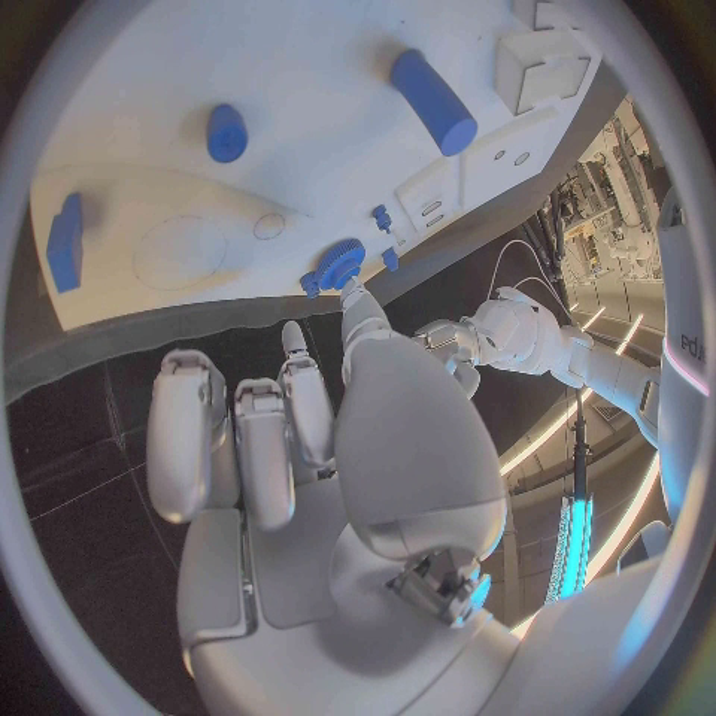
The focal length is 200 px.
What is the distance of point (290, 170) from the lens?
3.17 inches

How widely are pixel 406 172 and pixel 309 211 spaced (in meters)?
0.085

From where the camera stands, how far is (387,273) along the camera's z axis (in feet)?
1.277

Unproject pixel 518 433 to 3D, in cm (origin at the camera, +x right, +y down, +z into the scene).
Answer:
(117.9, 42.8, 109.2)

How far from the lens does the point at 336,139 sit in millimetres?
75

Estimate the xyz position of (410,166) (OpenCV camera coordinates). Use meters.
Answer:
(0.047, -0.121, 0.128)

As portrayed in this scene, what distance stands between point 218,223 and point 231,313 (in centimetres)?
14.4

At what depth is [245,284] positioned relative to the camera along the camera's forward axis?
173mm

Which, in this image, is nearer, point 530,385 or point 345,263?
point 345,263

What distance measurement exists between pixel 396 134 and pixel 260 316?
25.0 centimetres

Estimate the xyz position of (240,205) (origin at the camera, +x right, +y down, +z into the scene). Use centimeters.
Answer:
(-6.3, -7.0, 9.3)

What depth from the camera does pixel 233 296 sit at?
0.180 meters

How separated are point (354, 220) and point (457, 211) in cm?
16.7

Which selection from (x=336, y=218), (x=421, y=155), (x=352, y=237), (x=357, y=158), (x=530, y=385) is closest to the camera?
(x=357, y=158)

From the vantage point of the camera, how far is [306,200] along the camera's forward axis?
0.350ft

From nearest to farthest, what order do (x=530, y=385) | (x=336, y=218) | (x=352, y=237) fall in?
1. (x=336, y=218)
2. (x=352, y=237)
3. (x=530, y=385)

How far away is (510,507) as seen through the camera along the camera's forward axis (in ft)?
6.054

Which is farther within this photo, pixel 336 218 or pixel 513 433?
pixel 513 433

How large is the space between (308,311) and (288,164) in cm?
30.0

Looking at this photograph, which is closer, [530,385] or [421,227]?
[421,227]

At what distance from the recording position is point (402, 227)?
0.221 metres

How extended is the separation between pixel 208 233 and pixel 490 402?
1.424 m

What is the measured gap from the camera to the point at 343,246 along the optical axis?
0.190 metres
